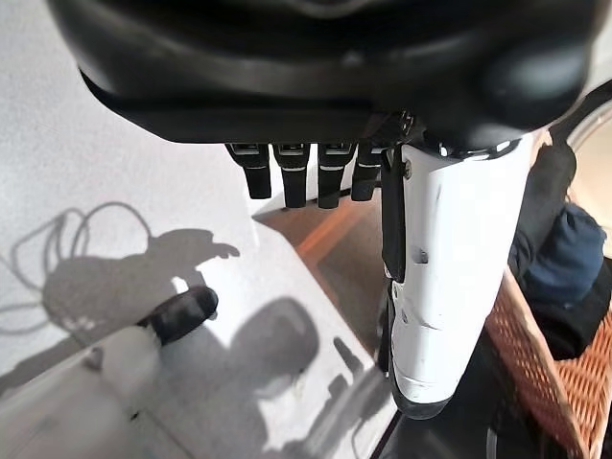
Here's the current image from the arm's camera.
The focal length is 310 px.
How far from the camera would you say the point at (39, 86) is, in meters? Leave out the unit.
0.504
What's the distance to the blue garment at (564, 264) from the camera position, in meters? Leave out the unit. Don't guess: give 'None' if it isn't shown.
0.348
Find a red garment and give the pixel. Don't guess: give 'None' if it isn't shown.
None
